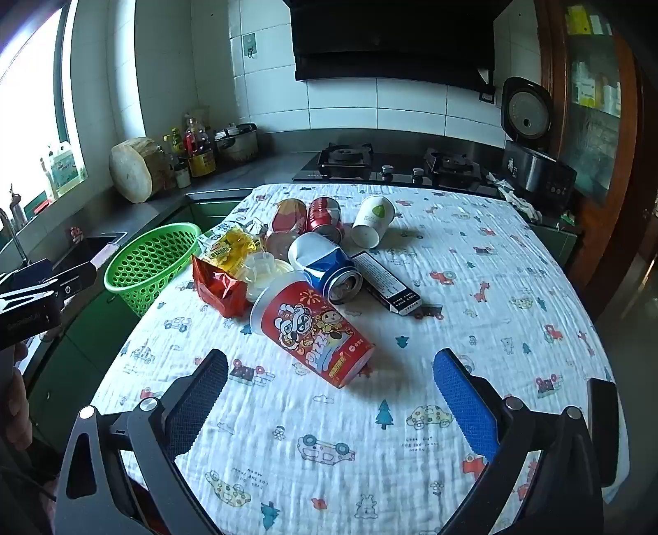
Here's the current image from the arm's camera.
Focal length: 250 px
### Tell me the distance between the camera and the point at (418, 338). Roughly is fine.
0.29 m

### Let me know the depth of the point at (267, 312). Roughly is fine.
0.25 m

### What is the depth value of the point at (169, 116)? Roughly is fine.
0.86 m

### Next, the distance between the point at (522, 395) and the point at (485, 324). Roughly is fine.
0.11 m

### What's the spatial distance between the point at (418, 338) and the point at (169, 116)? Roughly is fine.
1.37 m

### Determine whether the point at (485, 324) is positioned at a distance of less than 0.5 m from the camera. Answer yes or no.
yes

